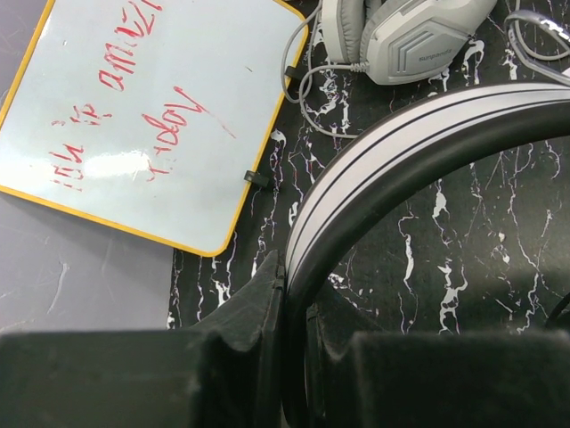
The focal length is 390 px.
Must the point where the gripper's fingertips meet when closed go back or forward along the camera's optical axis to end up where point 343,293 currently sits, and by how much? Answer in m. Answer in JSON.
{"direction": "forward", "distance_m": 0.288}

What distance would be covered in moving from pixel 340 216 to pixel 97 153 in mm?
428

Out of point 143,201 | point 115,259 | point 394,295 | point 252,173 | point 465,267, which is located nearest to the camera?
point 465,267

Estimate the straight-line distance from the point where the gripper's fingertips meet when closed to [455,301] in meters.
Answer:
0.289

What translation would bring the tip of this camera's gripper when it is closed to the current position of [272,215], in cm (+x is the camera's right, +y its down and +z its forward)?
(-2.0, -1.7, 36.2)

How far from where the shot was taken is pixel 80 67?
433 mm

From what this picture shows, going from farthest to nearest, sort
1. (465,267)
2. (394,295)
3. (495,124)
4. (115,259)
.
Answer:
(115,259) > (394,295) > (465,267) > (495,124)

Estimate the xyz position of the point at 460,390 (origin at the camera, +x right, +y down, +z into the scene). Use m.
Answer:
(0.014, 0.014, 0.030)

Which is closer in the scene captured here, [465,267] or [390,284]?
[465,267]

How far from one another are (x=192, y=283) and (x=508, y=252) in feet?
1.317

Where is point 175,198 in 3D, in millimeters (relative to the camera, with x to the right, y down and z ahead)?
(-134, -19, 480)

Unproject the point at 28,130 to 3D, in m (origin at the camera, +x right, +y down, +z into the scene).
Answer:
(-0.274, -0.089, 0.419)

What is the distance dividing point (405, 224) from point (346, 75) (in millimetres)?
217

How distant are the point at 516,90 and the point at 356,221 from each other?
0.165ft

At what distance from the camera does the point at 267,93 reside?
1.682 ft

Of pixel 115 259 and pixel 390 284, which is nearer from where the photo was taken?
pixel 390 284

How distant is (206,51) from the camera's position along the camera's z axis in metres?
0.480

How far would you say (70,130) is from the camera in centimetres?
43.4

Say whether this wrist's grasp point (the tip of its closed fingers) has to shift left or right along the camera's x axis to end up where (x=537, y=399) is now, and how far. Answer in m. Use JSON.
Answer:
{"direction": "right", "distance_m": 0.016}

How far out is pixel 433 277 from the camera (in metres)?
0.392

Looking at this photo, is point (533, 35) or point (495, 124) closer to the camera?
point (495, 124)

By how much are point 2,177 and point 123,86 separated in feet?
0.523

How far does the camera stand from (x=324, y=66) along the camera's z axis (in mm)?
515

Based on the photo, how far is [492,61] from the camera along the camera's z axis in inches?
16.22

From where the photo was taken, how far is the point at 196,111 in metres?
0.482

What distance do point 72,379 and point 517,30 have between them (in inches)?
19.85

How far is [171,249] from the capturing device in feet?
1.949
